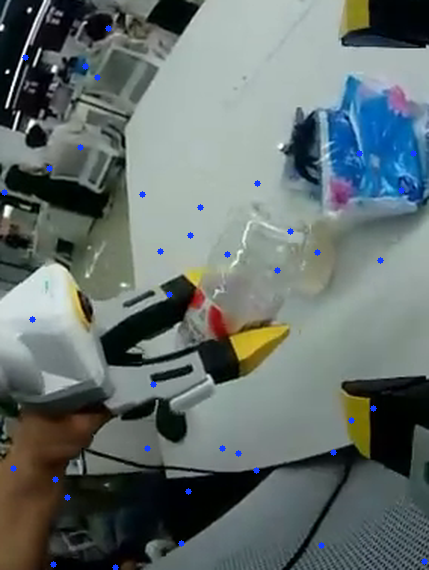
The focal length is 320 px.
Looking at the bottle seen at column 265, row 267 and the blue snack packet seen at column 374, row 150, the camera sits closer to the bottle.
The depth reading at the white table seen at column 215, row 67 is 24 inches.
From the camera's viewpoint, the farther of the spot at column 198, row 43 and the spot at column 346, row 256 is the spot at column 198, row 43.
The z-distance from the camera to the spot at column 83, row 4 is 75 inches.
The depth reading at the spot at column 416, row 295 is 10 inches.
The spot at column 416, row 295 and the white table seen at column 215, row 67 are 25 inches apart.
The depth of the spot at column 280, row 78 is 17 inches.
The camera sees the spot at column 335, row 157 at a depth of 11 inches.
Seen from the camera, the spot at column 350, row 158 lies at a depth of 11 inches.
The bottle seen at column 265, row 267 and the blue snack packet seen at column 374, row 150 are 7 inches apart.
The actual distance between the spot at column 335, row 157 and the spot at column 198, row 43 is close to 28 inches.
